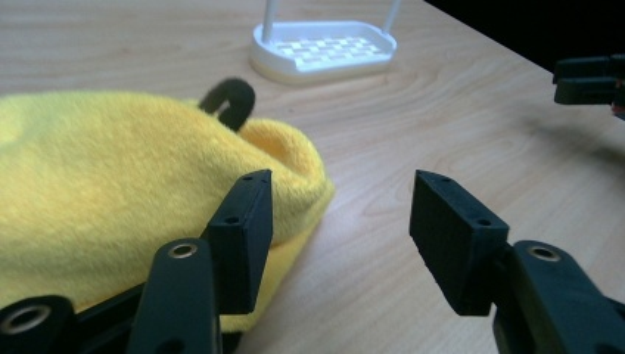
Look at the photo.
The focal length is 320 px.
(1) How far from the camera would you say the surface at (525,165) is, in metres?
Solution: approx. 0.287 m
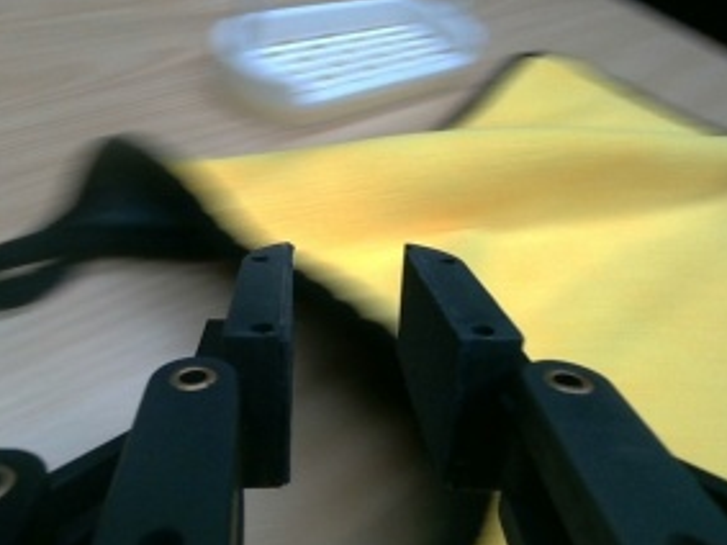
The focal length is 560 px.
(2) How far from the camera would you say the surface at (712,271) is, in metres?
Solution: approx. 0.272 m
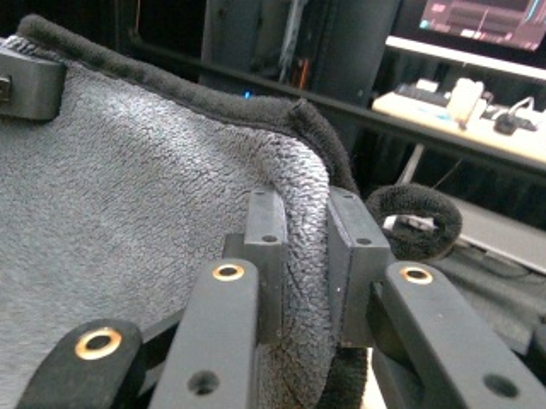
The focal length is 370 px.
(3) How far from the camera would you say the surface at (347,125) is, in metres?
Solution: approx. 1.433 m
